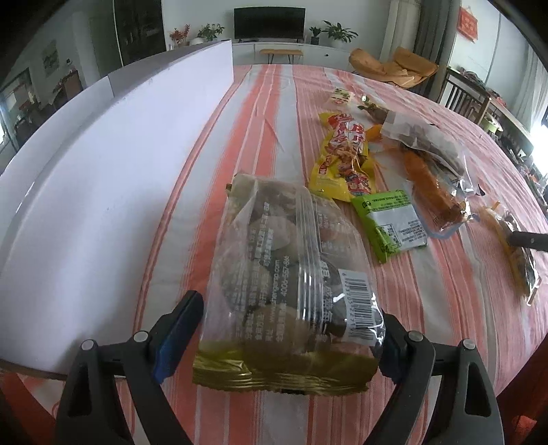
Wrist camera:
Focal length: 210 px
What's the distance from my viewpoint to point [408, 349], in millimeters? Maybe 62 mm.
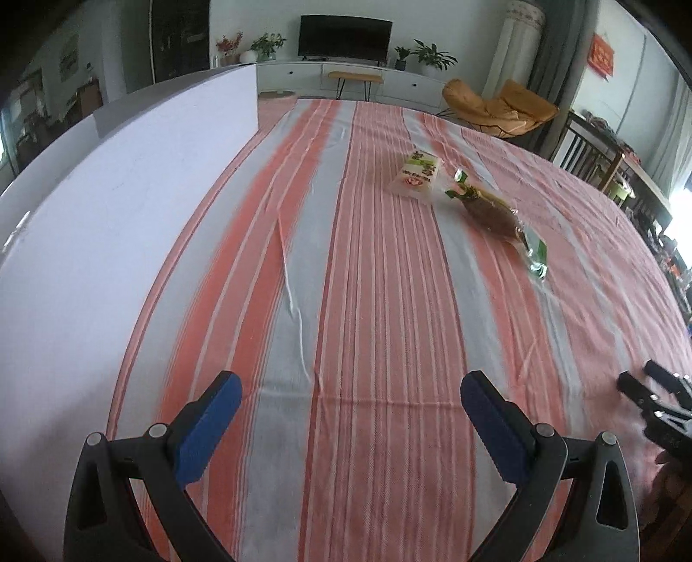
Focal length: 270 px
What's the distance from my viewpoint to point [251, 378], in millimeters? Maybe 121 mm.
